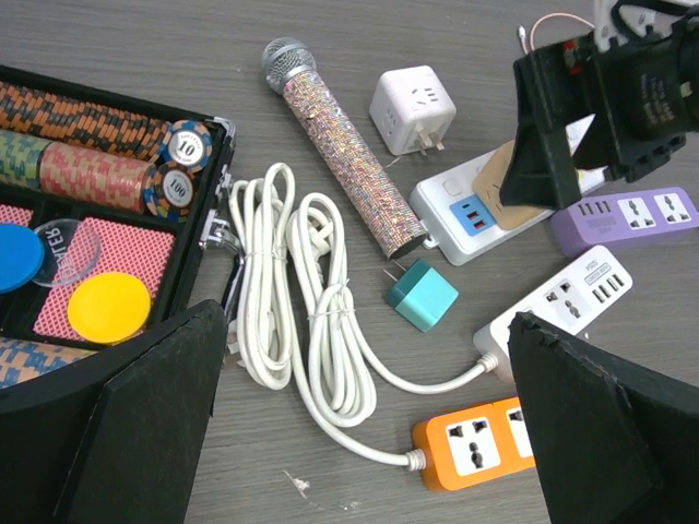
How far back from the lens is the glitter microphone located at (346,137)? (Unit: inches) Round it.
Answer: 16
Find the depth of the teal adapter located at (423,295). (Unit: inches) Round it.
Answer: 15
Along the viewing direction, how far away is the white cube adapter located at (412,109)? (Unit: inches) Round it.
Answer: 16
Check: the purple strip located at (625,216) nearer than 9 in to camera?
Answer: no
i need the depth for the open chip case located at (44,214)
(Unit: inches) Round it.
Answer: 14
Find the distance between the white USB strip located at (570,300) and the camera. (Unit: inches) Round it.
Answer: 15
